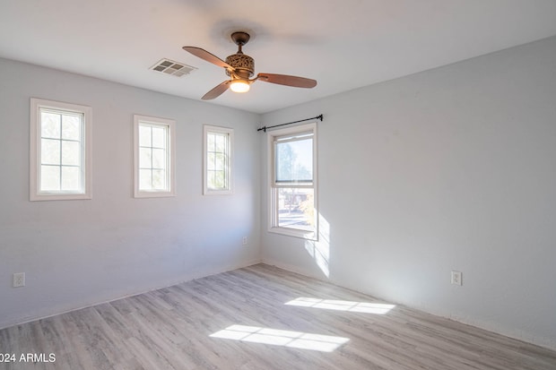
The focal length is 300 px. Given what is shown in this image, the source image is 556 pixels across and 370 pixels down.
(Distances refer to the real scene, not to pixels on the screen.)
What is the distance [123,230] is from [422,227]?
3483mm

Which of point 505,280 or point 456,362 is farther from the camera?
point 505,280

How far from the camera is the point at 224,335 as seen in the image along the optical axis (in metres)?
2.74

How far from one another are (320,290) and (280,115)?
8.97 ft

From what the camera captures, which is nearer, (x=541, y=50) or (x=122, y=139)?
(x=541, y=50)

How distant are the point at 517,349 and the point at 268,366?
2.07m

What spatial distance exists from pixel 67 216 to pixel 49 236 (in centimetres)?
25

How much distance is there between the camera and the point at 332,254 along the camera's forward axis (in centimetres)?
416

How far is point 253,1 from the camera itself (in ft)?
6.64

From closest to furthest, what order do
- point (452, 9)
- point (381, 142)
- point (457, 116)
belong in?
point (452, 9)
point (457, 116)
point (381, 142)

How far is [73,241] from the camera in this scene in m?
3.31

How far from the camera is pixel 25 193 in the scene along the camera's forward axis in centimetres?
303

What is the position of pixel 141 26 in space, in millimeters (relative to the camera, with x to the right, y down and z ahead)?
(-1067, -1240, 2350)

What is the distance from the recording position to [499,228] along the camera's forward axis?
9.10 feet

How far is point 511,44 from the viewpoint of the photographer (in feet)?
8.62

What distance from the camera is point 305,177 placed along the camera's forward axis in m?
4.59

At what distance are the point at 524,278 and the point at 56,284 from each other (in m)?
4.54

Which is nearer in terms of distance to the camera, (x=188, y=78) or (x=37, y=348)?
(x=37, y=348)

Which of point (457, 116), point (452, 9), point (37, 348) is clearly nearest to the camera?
point (452, 9)

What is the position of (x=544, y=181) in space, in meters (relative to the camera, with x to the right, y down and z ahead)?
(2.25, -0.03, 2.54)

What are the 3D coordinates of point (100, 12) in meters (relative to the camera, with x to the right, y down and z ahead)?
(-1.27, -1.24, 2.17)

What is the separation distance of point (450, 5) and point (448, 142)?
1.40 metres

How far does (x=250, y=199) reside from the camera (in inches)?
201
